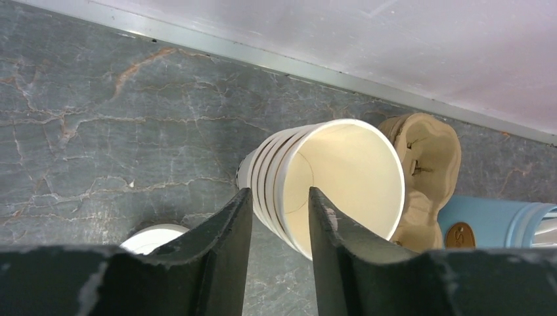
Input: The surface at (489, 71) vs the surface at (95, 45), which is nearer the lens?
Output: The surface at (95, 45).
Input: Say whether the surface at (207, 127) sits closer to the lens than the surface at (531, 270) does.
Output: No.
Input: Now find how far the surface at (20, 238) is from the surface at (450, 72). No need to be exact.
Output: 50 cm.
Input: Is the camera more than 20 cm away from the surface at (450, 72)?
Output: Yes.
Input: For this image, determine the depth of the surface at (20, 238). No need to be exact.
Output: 25 cm.
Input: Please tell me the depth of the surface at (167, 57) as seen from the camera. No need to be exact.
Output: 30 cm.
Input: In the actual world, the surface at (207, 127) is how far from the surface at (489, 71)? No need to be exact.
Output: 35 cm.
